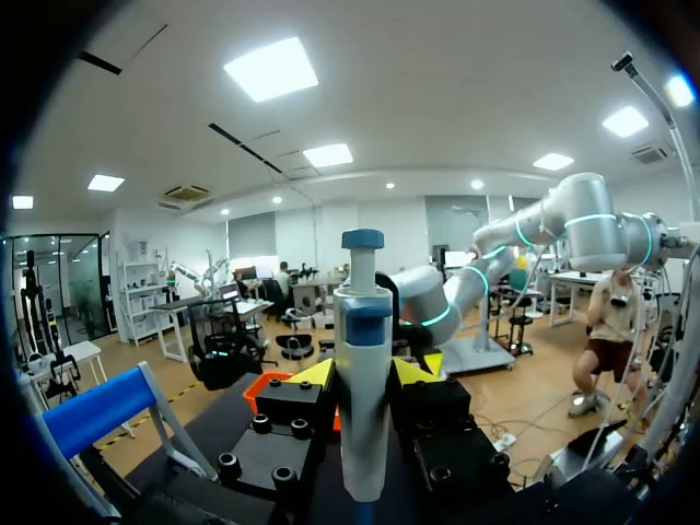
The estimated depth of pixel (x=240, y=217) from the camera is 18 ft.
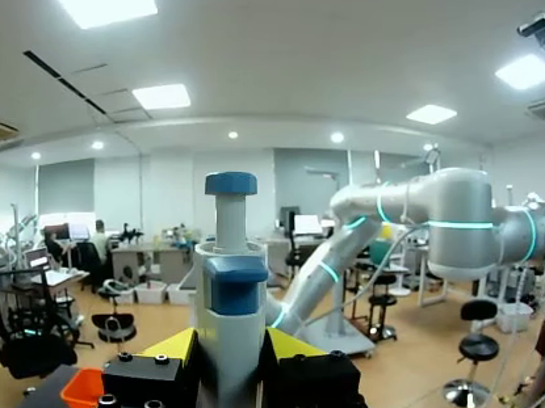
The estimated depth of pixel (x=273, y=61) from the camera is 8 ft.
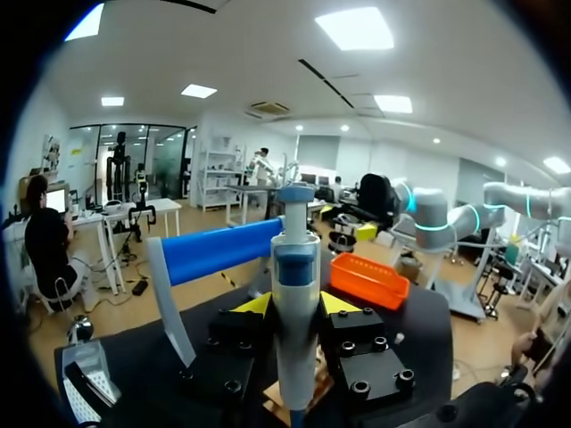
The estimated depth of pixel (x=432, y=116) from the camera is 8 ft.
